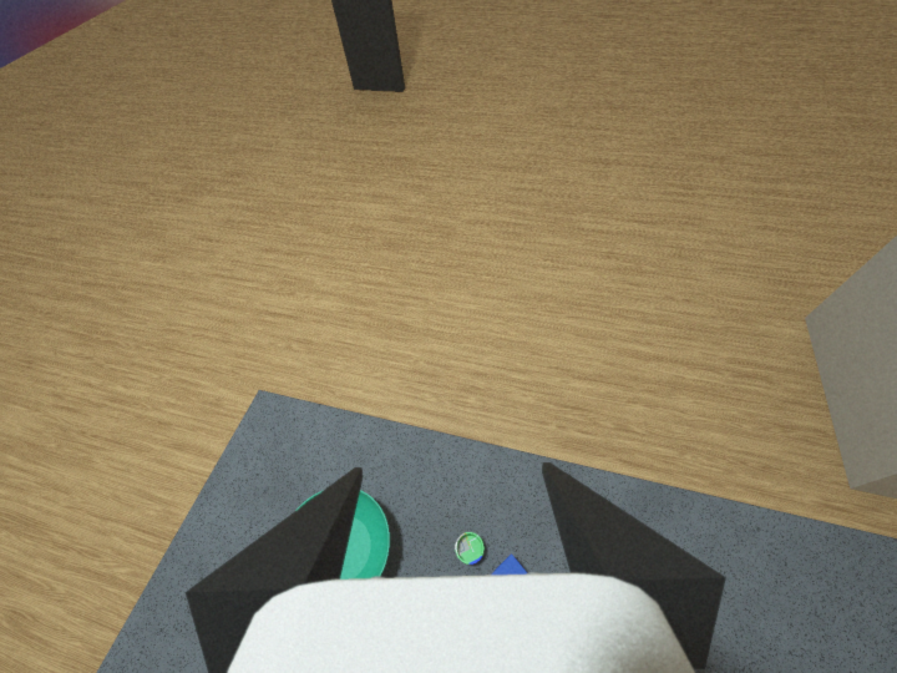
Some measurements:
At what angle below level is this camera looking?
56°.
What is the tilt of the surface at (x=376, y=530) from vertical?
51°.
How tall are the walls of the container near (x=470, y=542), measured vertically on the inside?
0.9 cm.
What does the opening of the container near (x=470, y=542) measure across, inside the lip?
2.7 cm.
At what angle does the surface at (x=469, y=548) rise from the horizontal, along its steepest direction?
0°.
